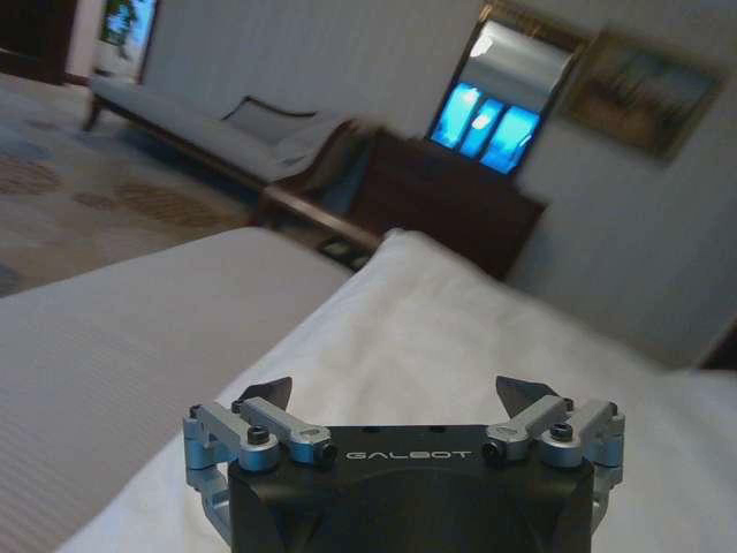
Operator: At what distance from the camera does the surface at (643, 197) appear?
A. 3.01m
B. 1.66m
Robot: A
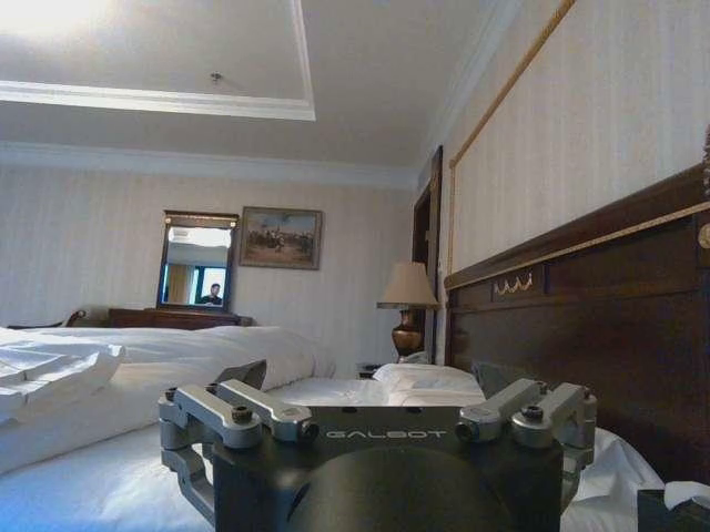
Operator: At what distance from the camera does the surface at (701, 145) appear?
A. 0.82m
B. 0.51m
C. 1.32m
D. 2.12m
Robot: A
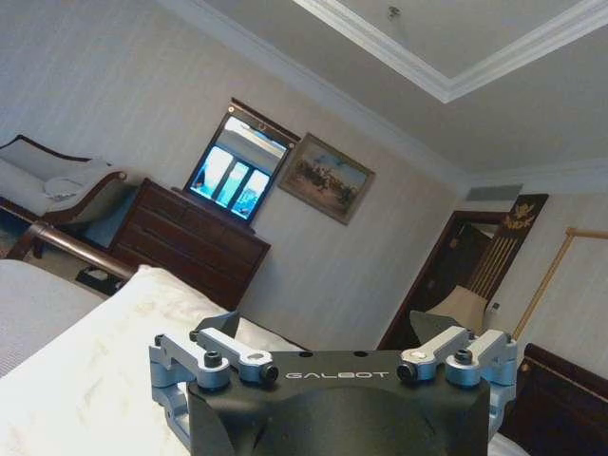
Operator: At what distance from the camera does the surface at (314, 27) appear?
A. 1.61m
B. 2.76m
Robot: B
